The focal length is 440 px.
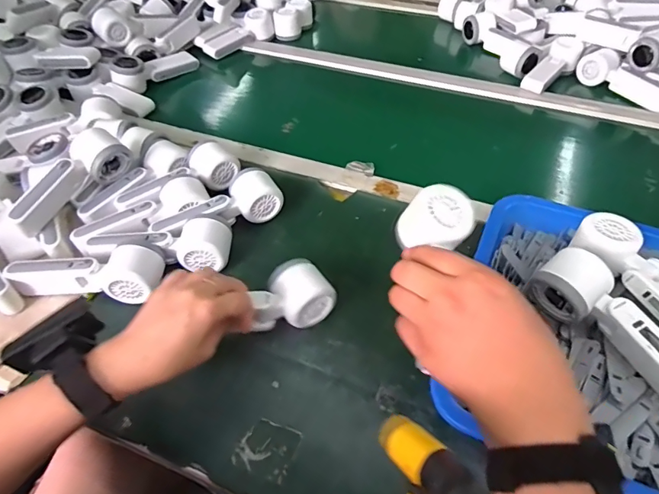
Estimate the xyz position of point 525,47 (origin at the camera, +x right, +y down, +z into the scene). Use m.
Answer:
(0.383, -0.388, 0.857)

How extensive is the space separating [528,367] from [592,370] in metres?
0.162

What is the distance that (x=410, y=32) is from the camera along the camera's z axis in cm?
157.9

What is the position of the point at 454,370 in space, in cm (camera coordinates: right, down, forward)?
(8.7, 8.6, 30.6)

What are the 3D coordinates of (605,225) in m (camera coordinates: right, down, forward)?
(0.283, -0.022, 0.449)

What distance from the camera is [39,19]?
2.771 ft

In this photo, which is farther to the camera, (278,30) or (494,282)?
(278,30)

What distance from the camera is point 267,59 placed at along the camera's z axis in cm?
102.2

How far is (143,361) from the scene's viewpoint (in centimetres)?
35.3

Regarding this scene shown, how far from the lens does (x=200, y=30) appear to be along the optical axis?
957 mm

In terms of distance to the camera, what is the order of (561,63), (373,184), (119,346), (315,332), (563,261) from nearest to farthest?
(119,346)
(563,261)
(315,332)
(373,184)
(561,63)

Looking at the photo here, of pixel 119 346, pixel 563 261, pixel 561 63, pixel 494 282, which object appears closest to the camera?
pixel 494 282

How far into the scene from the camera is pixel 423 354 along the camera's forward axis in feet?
1.068

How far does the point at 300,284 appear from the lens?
45.9cm

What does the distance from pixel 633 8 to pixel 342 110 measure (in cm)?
66.5

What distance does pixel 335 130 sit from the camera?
3.920ft

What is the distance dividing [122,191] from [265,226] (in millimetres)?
191

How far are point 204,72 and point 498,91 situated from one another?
60.6cm

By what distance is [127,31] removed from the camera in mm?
868

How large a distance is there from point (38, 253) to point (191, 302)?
11.92 inches

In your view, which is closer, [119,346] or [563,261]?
[119,346]

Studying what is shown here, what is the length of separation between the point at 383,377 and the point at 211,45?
81.4 cm

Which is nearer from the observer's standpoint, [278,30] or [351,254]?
[351,254]
